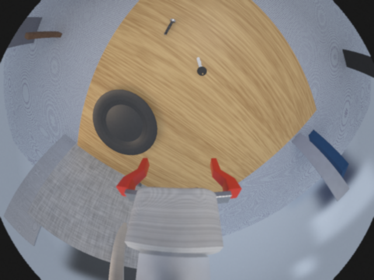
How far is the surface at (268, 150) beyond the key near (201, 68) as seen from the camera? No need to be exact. 15 centimetres
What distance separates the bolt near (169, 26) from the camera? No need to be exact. 21 centimetres
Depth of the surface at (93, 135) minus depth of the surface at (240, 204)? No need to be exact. -178 centimetres
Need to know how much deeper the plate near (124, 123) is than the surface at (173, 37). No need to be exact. 12 centimetres
